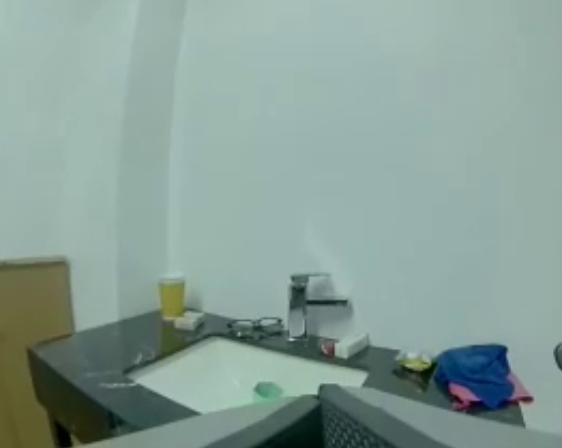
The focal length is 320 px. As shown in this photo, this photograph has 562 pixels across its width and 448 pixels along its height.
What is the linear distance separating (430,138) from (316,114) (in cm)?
30.3

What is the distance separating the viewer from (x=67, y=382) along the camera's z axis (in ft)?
1.73

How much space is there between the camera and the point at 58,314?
40.47 inches

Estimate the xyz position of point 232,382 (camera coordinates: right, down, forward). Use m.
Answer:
(-0.100, 0.312, 0.597)

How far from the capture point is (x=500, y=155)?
627mm

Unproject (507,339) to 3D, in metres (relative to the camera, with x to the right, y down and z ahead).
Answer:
(0.516, 0.267, 0.610)

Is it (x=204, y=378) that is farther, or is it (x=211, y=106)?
(x=211, y=106)

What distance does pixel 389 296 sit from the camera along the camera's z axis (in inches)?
29.28

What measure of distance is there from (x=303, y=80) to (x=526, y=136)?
0.59m

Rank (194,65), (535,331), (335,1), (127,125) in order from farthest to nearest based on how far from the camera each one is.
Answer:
(194,65)
(127,125)
(335,1)
(535,331)

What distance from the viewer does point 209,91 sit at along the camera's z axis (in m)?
1.01

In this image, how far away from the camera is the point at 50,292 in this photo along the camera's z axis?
39.64 inches

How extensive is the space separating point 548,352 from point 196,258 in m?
1.01

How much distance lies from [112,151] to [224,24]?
54.9cm

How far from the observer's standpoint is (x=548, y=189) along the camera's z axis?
1.899ft

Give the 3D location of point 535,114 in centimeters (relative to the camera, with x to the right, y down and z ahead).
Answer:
(57.2, -25.9, 59.0)

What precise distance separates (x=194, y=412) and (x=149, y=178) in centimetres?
76.2

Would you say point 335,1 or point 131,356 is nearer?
point 131,356

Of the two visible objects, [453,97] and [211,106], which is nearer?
[453,97]

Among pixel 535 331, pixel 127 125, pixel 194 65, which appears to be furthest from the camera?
pixel 194 65

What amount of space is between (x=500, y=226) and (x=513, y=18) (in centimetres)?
52.5

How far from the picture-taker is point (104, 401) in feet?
1.54

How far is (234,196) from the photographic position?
958 millimetres
